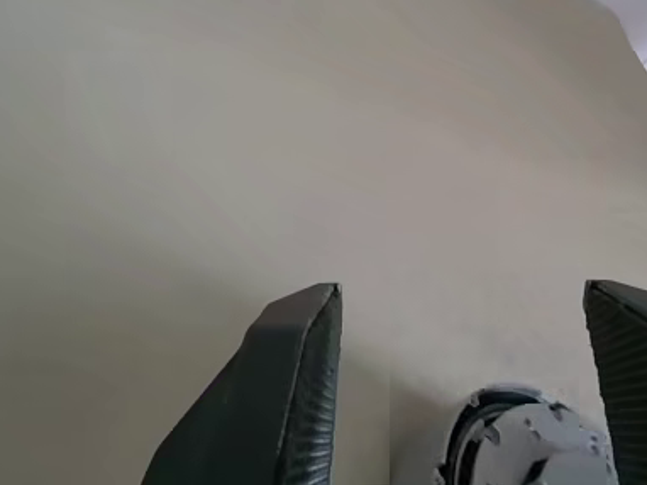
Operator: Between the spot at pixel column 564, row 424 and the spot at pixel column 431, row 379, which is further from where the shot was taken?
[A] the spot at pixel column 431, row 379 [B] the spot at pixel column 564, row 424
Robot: [A] the spot at pixel column 431, row 379
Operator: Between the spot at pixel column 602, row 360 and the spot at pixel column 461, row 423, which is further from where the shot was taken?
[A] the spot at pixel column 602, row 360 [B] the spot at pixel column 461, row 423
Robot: [B] the spot at pixel column 461, row 423
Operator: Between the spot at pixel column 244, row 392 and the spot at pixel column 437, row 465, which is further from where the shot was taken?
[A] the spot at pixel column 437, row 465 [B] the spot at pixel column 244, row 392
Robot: [A] the spot at pixel column 437, row 465
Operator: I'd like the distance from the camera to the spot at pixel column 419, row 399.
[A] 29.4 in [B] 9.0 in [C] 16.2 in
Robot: [B] 9.0 in
